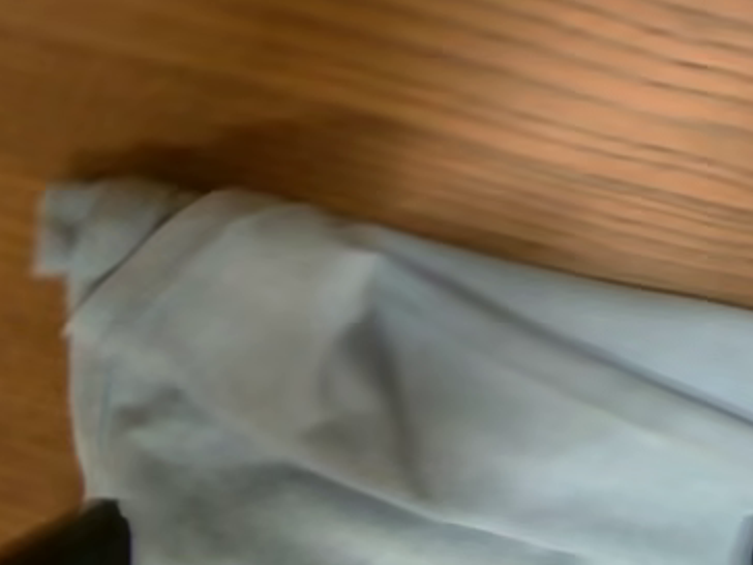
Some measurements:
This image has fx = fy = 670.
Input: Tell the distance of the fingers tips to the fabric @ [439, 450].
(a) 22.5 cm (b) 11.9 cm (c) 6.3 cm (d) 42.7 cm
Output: b
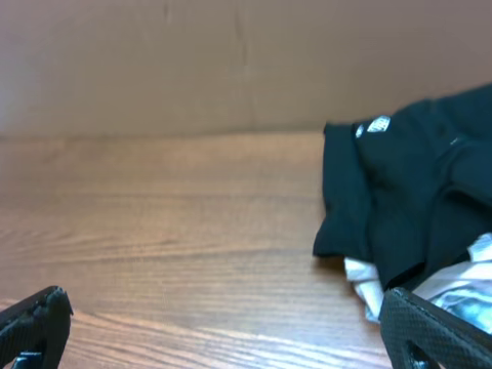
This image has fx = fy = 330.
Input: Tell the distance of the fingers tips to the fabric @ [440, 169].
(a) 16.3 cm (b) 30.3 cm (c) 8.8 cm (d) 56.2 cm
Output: b
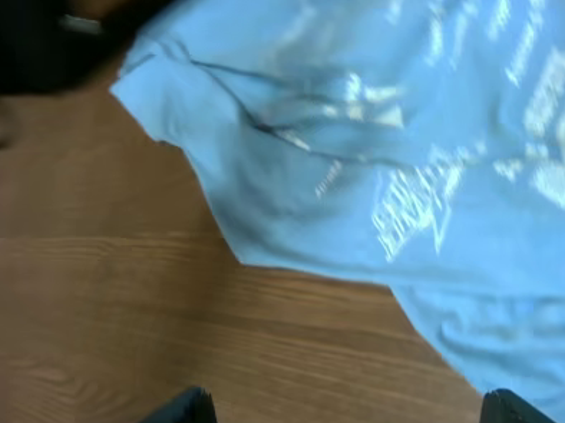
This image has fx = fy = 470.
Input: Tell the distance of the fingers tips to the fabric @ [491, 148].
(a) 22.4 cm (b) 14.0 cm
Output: a
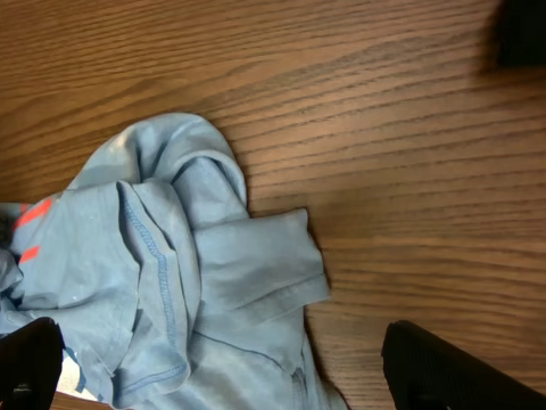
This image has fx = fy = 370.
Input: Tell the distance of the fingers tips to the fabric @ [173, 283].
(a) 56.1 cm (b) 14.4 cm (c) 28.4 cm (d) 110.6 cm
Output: b
